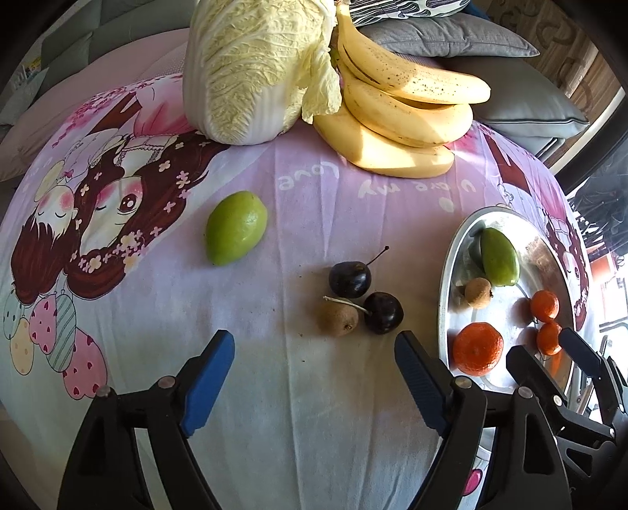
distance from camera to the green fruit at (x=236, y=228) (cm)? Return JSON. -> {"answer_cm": 14}
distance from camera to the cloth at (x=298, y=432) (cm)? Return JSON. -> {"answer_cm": 13}
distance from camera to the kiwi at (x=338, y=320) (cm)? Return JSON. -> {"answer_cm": 14}
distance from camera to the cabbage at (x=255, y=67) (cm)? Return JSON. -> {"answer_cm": 11}
